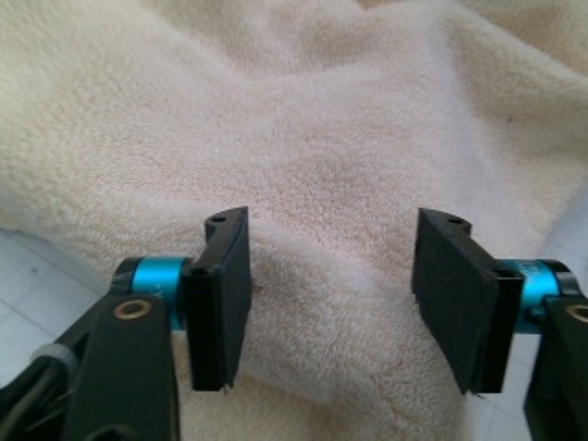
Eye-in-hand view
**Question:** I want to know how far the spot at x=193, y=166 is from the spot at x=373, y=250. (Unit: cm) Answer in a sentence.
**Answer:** Measured point to point, the spot at x=193, y=166 and the spot at x=373, y=250 are 8.1cm apart.

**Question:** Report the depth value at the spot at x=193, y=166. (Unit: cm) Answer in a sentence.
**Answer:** The spot at x=193, y=166 appears at a camera distance of 16.6cm.

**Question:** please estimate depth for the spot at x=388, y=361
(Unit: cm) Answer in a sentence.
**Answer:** In this image, the depth of the spot at x=388, y=361 is roughly 11.1cm.

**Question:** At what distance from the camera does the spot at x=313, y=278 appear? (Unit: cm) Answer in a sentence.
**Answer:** The spot at x=313, y=278 sits 12.7cm from the camera.

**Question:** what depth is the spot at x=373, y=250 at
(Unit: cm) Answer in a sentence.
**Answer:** The range from the camera to the spot at x=373, y=250 is 14.9cm.

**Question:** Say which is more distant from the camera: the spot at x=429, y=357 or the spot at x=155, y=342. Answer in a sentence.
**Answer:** Depth comparison of the spot at x=429, y=357 and the spot at x=155, y=342: the farther is the spot at x=429, y=357.

